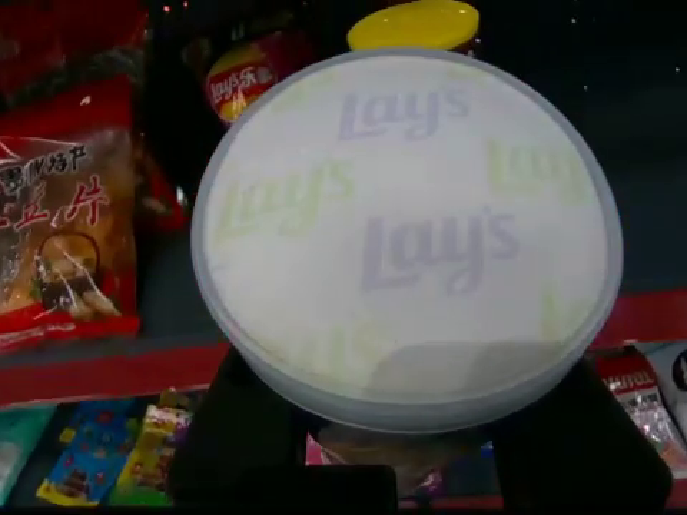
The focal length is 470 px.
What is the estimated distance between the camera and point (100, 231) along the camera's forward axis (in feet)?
1.450

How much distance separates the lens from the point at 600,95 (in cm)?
52.1

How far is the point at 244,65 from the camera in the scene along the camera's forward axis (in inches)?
17.95

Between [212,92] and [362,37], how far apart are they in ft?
0.911

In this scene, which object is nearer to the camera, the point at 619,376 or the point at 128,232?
the point at 128,232

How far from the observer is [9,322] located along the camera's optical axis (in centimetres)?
43.4

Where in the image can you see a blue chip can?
(407, 235)

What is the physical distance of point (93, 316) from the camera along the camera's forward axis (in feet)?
1.373

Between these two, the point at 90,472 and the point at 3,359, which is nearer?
the point at 3,359

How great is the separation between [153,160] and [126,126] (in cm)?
5.6

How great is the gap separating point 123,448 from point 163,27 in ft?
2.256

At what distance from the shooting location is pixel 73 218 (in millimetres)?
441

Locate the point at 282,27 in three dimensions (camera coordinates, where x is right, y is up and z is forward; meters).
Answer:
(-0.059, 0.226, 0.463)

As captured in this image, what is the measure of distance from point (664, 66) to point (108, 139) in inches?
23.68

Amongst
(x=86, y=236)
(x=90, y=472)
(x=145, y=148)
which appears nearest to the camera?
(x=86, y=236)

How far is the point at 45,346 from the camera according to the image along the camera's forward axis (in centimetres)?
43.2

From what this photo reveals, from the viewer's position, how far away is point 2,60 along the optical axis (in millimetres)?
535

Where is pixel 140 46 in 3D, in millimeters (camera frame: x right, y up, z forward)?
(-219, 228, 509)
